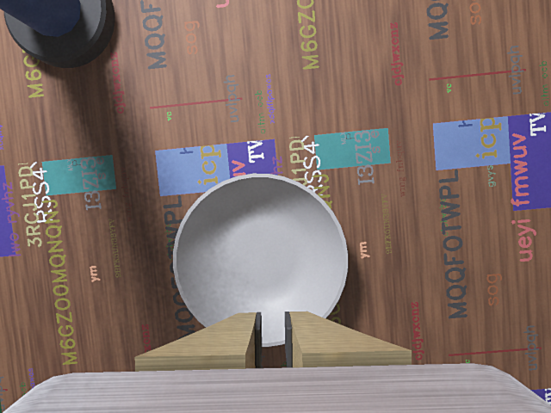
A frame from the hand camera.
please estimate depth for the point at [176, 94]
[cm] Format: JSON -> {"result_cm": 34.9}
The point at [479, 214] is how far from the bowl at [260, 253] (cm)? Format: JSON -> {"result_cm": 20.2}
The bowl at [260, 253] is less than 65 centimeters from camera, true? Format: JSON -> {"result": true}
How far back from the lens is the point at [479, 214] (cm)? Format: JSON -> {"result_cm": 34.8}
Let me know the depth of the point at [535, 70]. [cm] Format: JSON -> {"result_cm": 33.9}
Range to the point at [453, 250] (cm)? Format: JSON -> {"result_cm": 35.0}
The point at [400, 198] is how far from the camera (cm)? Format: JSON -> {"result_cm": 34.9}
